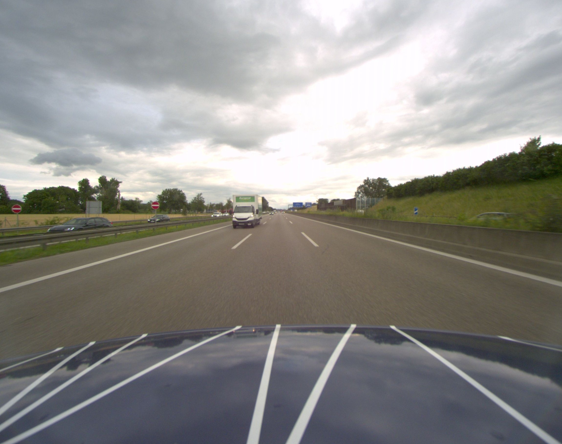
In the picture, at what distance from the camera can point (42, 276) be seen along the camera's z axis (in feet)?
20.3

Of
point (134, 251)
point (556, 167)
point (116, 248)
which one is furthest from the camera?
point (556, 167)

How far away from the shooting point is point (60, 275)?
6308 mm

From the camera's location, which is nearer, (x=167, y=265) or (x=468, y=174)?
(x=167, y=265)

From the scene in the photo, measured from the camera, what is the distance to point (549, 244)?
4.95 m

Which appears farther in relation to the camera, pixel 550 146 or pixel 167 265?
pixel 550 146

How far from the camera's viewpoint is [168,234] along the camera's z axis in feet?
56.4

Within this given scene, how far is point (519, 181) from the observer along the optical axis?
128 feet

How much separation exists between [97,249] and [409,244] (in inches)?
573

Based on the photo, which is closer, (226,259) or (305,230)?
(226,259)

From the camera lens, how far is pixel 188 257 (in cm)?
853

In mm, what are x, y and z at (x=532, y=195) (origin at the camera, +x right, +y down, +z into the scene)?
(36432, -3931, 32521)

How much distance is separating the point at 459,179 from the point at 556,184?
2031 cm

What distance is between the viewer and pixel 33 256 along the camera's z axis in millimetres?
8392

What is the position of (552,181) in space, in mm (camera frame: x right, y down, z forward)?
(40320, -6025, 33243)

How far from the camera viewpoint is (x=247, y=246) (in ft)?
35.5

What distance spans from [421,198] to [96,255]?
6948 cm

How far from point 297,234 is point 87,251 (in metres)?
11.1

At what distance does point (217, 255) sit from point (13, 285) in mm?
5238

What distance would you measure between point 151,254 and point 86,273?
8.92 feet

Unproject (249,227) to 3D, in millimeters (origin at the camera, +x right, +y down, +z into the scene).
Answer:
(-3273, 559, 22648)

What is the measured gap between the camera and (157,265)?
733cm

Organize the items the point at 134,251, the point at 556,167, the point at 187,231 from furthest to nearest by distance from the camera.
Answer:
the point at 556,167 → the point at 187,231 → the point at 134,251
